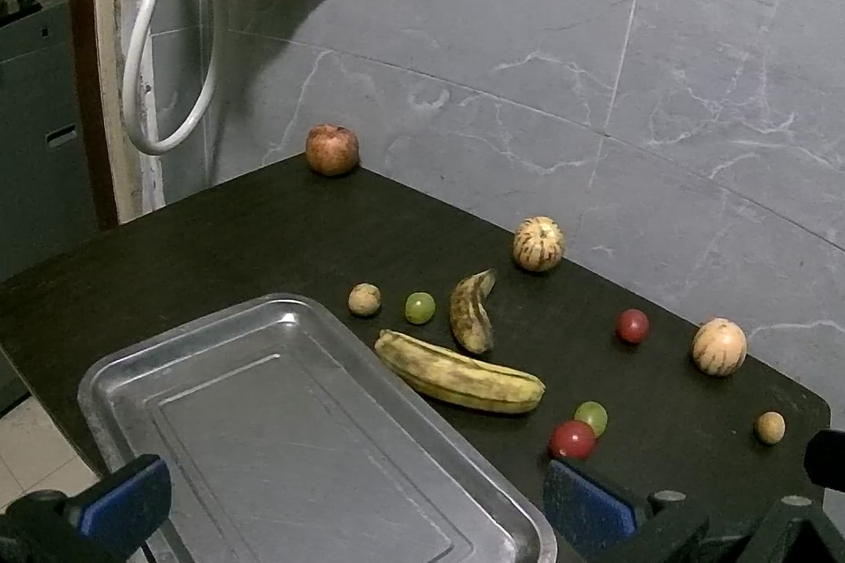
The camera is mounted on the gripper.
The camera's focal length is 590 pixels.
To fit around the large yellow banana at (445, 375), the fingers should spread three centimetres.
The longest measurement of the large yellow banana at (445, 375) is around thirteen centimetres.
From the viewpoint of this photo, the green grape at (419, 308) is forty-nine centimetres away.
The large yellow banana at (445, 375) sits forty-one centimetres from the camera.
